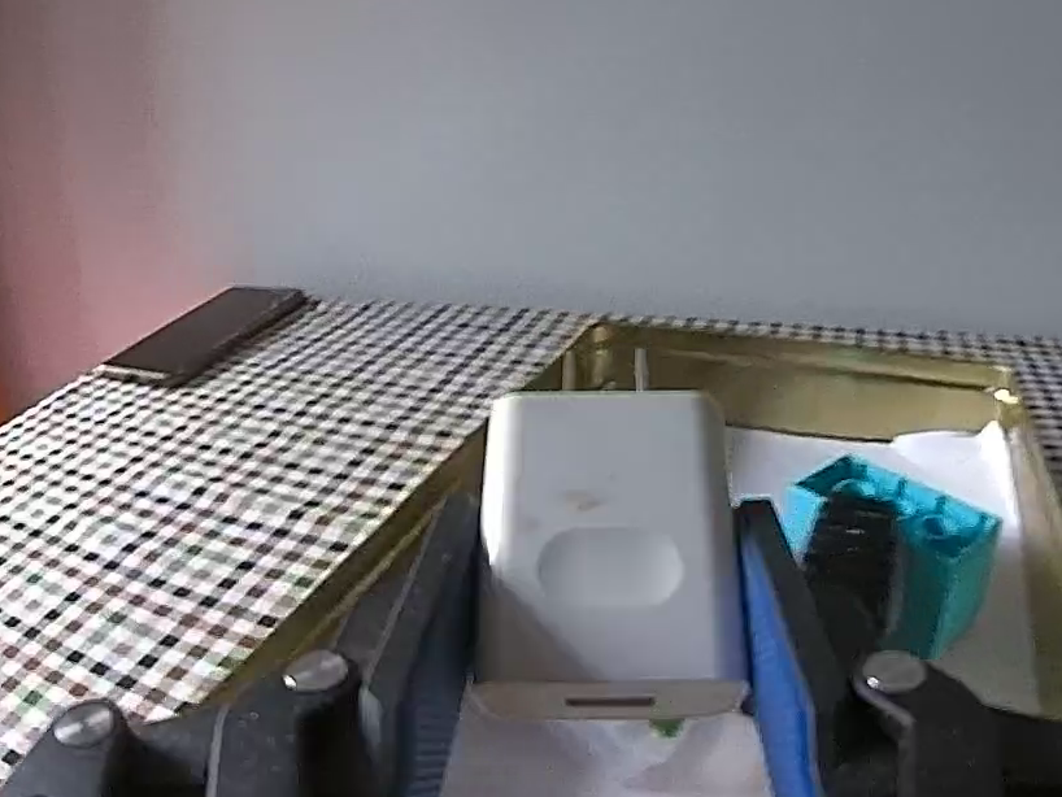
<question>Left or right: which way does the dark phone travel to reach the white charger block at (610, 609) in this shot?</question>
<answer>Right.</answer>
<question>Against the dark phone, is the white charger block at (610, 609) farther from or nearer to the camera? Reply farther or closer.</question>
<answer>Closer.</answer>
<question>For the white charger block at (610, 609) to reach the dark phone, which vertical direction in the image does it need to move?</question>
<answer>Up.</answer>
<question>Would the white charger block at (610, 609) turn out narrow enough for fingers spreading to 8 cm?</question>
<answer>Yep.</answer>
